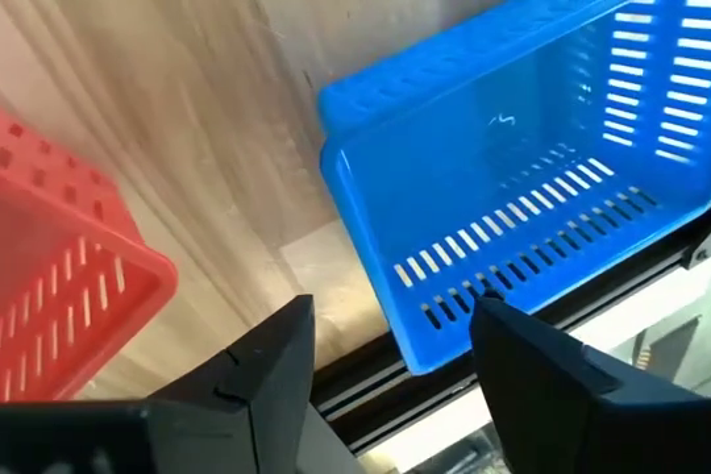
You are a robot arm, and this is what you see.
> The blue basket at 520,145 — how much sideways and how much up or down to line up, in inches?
right by 2.7 inches, up by 1.0 inches
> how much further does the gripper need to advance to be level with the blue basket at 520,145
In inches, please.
4.4 inches
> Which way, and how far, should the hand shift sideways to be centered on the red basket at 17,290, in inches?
left by 5.0 inches
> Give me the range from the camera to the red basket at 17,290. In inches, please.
5.7 inches
